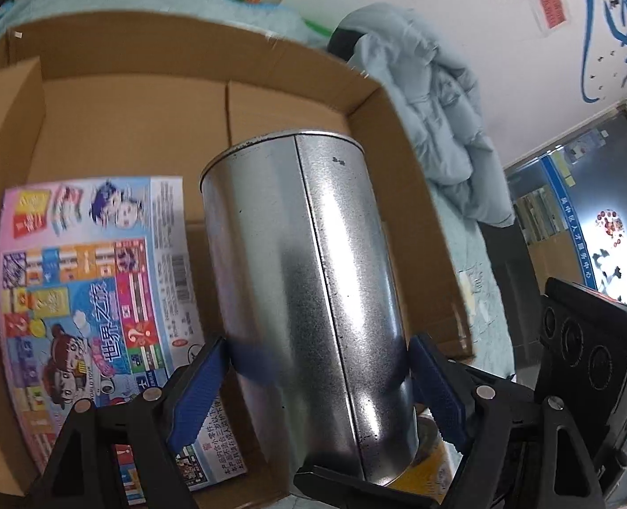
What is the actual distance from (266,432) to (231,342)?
43mm

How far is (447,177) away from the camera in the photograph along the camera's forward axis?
398mm

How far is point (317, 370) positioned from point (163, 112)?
0.766 ft

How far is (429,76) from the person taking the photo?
315 mm

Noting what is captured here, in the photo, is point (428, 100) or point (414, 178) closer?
point (414, 178)

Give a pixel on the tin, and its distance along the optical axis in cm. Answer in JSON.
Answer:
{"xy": [313, 301], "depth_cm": 9.7}

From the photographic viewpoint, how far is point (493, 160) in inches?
15.63

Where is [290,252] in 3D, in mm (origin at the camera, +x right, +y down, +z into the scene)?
(-8, -1, 99)

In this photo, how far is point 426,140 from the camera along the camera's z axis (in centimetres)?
35.8

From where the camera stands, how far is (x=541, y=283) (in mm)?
1725

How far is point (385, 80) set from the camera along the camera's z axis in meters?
0.316

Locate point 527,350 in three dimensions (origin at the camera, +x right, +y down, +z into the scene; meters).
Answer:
(1.909, 0.839, 1.784)

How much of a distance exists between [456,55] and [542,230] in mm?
2225

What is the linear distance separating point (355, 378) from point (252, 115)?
9.92 inches

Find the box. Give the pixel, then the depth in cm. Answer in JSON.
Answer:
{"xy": [132, 106], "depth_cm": 17.2}

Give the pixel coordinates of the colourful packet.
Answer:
[92,310]

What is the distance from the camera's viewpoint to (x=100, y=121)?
15.3cm

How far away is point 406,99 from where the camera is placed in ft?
1.091

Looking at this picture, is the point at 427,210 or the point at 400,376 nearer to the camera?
the point at 400,376

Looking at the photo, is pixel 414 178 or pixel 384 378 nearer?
pixel 384 378
